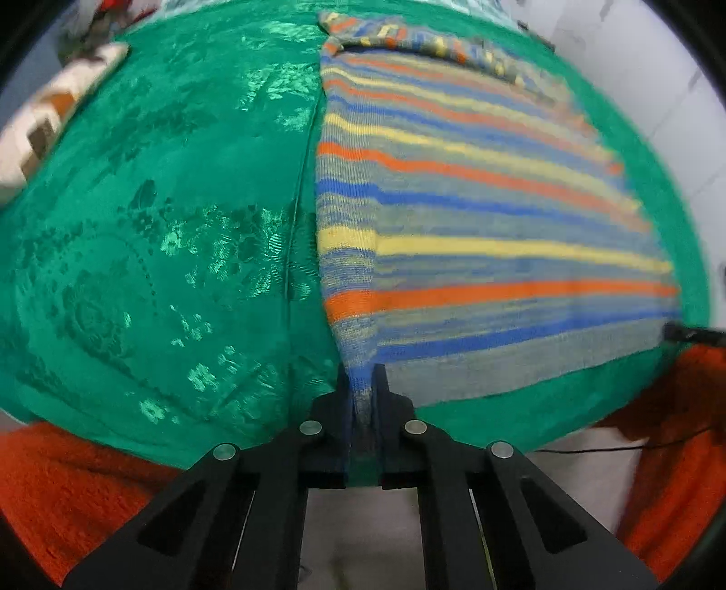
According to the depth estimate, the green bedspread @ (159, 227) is 11.5 cm from the camera.
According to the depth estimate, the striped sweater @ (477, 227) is 13.9 cm from the camera.
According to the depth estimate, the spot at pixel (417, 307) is 12.4 cm from the camera.
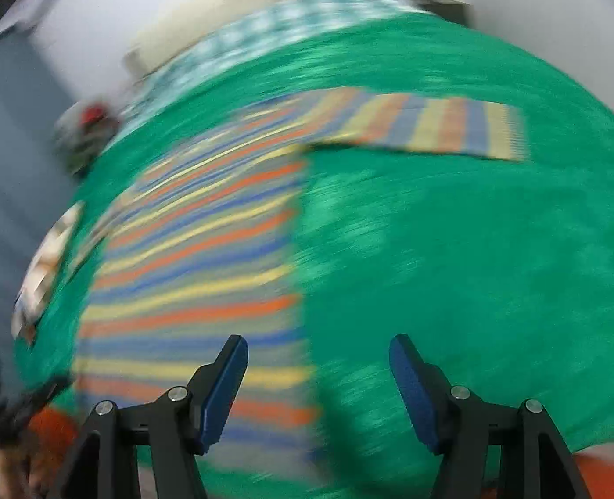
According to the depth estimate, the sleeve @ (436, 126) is 24.5 cm from the camera.
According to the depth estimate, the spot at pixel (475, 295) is 14.5 cm from the camera.
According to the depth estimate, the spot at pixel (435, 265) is 16.6 cm from the camera.
